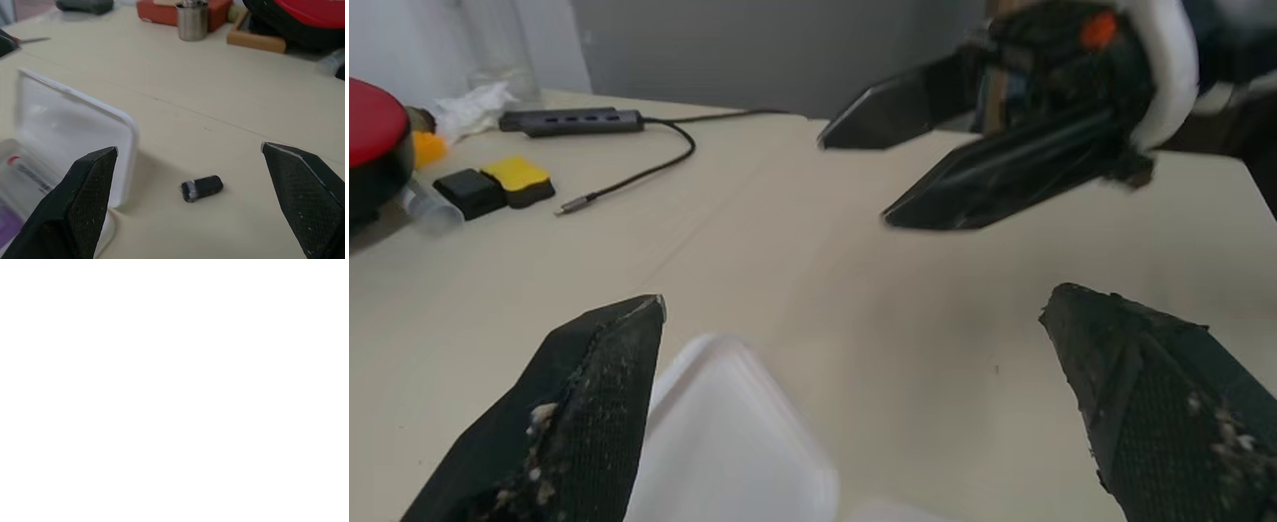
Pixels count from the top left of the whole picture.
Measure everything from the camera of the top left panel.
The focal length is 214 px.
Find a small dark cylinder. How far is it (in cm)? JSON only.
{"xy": [202, 189], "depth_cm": 20.6}
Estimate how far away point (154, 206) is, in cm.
21.2
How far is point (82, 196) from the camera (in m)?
0.06
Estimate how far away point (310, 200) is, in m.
0.07
